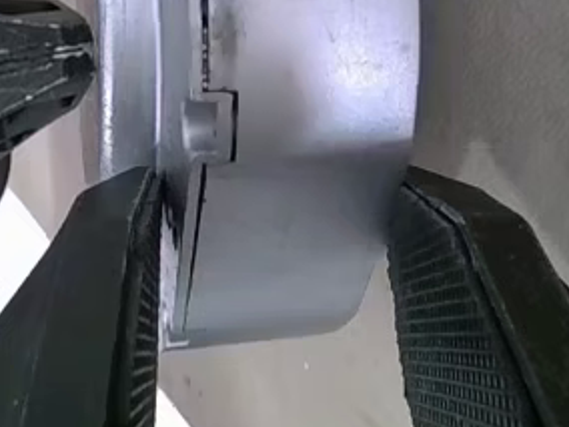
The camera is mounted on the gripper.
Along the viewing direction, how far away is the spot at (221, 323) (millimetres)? ~103 millimetres
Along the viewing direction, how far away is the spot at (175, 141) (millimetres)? ~90 millimetres
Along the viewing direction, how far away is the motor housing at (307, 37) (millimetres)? ~81 millimetres
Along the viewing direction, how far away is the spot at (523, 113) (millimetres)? ~109 millimetres
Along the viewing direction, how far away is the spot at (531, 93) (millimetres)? ~107 millimetres
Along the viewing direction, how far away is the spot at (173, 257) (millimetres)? ~97 millimetres
